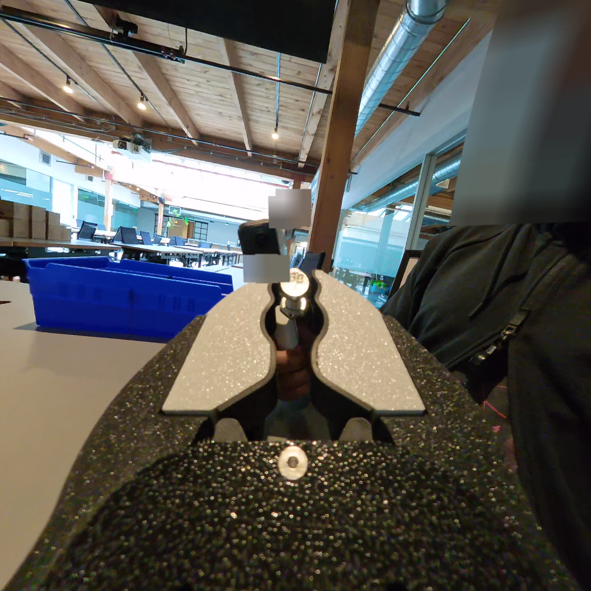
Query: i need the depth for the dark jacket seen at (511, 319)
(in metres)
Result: Looks like 0.230 m.
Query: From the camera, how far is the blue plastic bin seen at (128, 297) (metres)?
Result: 0.391 m or so.
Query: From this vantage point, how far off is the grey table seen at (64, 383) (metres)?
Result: Somewhere near 0.259 m.
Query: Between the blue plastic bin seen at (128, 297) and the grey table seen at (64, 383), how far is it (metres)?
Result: approx 0.161 m
